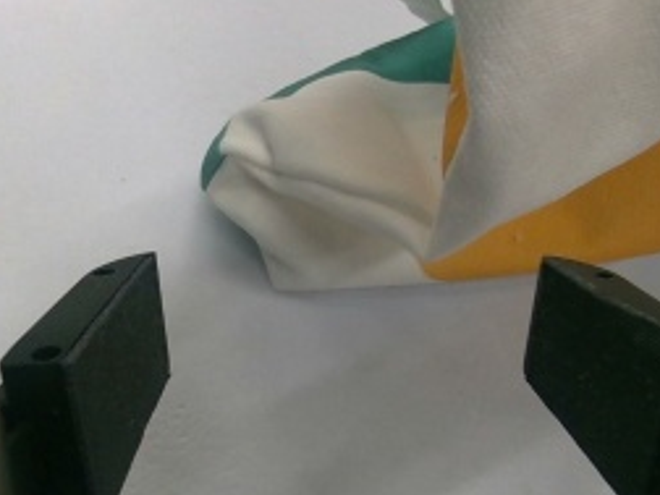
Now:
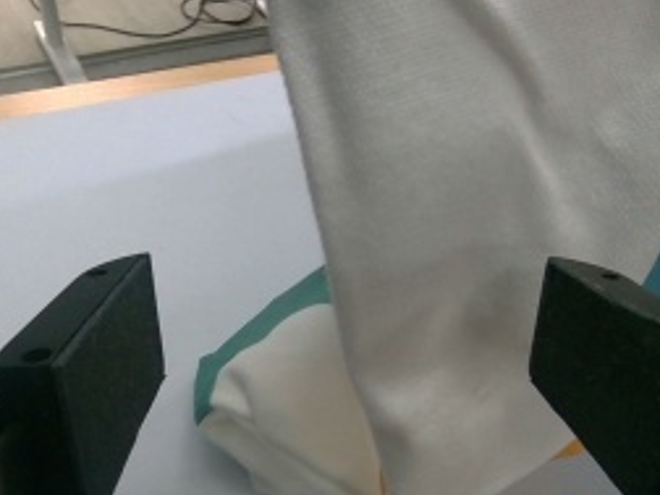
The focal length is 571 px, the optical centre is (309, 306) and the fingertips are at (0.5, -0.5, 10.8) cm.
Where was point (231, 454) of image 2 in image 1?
[244, 226]
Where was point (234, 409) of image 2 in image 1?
[249, 156]
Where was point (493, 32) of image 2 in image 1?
out of view
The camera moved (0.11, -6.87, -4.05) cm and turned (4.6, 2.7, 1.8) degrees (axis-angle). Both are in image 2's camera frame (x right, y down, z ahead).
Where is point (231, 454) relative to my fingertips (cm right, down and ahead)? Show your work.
Same point in image 1: (244, 226)
Lens distortion: small
Corrected for the turn = (244, 226) rotated by (-4.6, -2.7, -1.8) degrees = (215, 274)
Parallax in y = 274 - 454 = -180 px
Pixels from centre = 274 - 306 = -32 px
Depth = (focal length * move down - pixels from centre * move ahead) / parallax = (571 * (-6.87) - (-32) * (-4.05)) / (-180) = (-3922.77 - 129.6) / (-180) = -4052.37 / (-180) = 22.5 cm
Right of the camera = (x - centre x) * depth / focal length = (231 - 309) * 22.5 / 571 = -3.1 cm
Down from the camera = (y - centre y) * depth / focal length = (454 - 306) * 22.5 / 571 = 5.8 cm
Offset = (right, down, depth) - fingertips = (-3.1, 5.8, 22.5) - (0.5, -0.5, 10.8) = (-3.6, 6.3, 11.7) cm
Is that point where the fingertips would close? no
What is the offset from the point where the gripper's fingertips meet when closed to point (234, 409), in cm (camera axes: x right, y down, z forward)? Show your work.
Same point in image 1: (249, 156)
Lens distortion: small
Corrected for the turn = (249, 156) rotated by (-4.6, -2.7, -1.8) degrees = (219, 206)
Parallax in y = 206 - 409 = -203 px
Pixels from centre = 206 - 306 = -100 px
Depth = (focal length * move down - pixels from centre * move ahead) / parallax = (571 * (-6.87) - (-100) * (-4.05)) / (-203) = (-3922.77 - 405) / (-203) = -4327.77 / (-203) = 21.3 cm
Right of the camera = (x - centre x) * depth / focal length = (234 - 309) * 21.3 / 571 = -2.8 cm
Down from the camera = (y - centre y) * depth / focal length = (409 - 306) * 21.3 / 571 = 3.8 cm
Offset = (right, down, depth) - fingertips = (-2.8, 3.8, 21.3) - (0.5, -0.5, 10.8) = (-3.3, 4.3, 10.5) cm
Is that point where the fingertips would close? no
